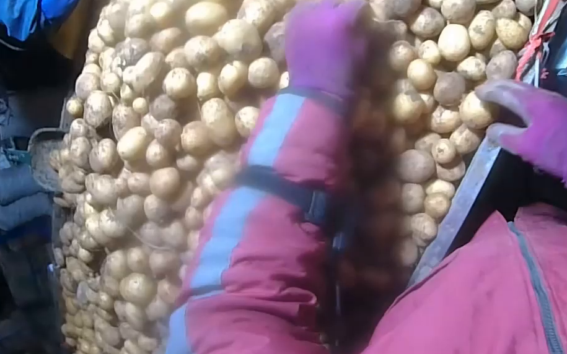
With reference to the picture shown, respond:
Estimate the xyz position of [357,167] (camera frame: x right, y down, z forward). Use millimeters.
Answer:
(96, -13, 490)

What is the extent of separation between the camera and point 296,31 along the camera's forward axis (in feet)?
1.269

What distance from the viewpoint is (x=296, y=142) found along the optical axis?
34.2cm

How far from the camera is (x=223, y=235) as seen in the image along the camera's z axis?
321 mm

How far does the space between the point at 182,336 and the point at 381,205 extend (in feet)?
1.094

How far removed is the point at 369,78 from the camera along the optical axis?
450 mm

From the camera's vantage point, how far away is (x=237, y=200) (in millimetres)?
340

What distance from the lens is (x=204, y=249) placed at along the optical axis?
1.067 ft

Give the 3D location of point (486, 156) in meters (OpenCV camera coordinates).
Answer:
(0.253, -0.025, 0.429)

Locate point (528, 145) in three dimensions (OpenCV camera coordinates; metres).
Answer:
(0.241, -0.029, 0.321)

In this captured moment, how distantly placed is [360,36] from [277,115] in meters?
0.129

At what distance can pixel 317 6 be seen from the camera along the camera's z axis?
1.280ft

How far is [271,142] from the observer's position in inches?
13.81

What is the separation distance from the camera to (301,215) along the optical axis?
1.128 ft
